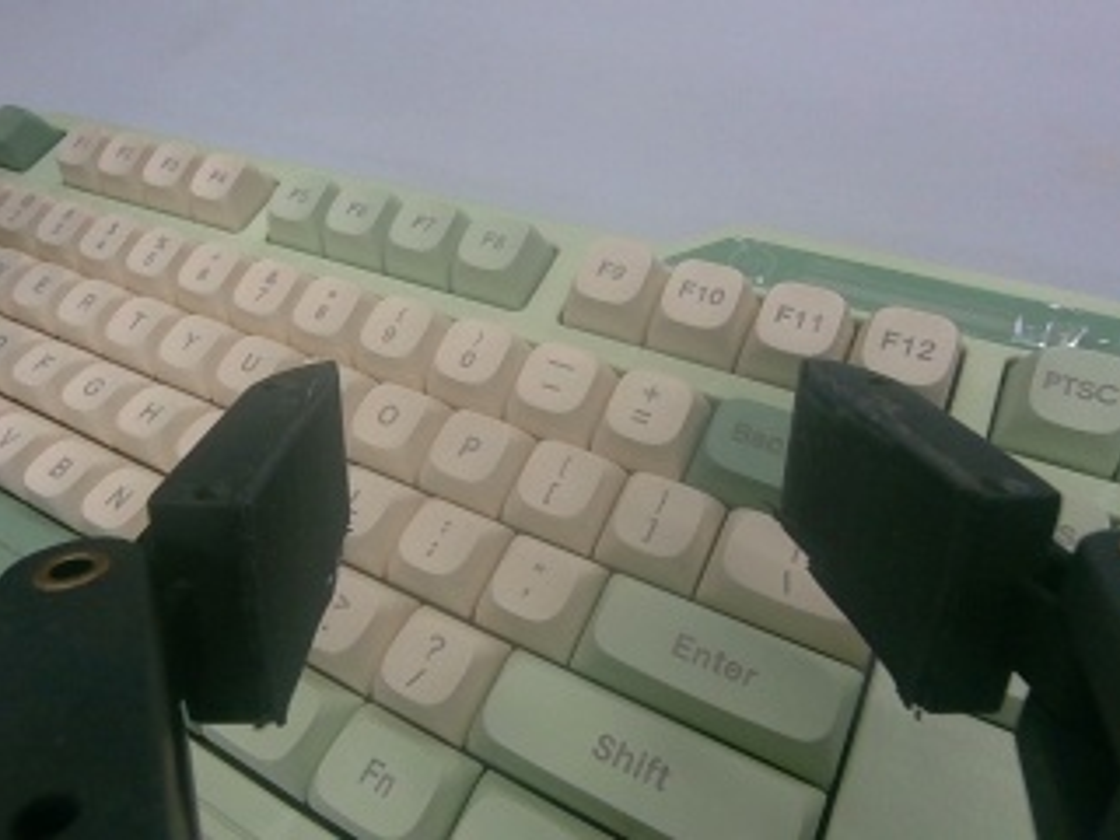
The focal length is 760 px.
**The Enter key at (x=747, y=687) would fall on which page of a book spread, right or left, if the image is printed as-is?
Options: right | left**
right

**Suppose two copies of the Enter key at (x=747, y=687) slid sideways at the same speed in opposite directions. Which way, left or right, is the one that exits the photo first going?
Options: right | left**
right

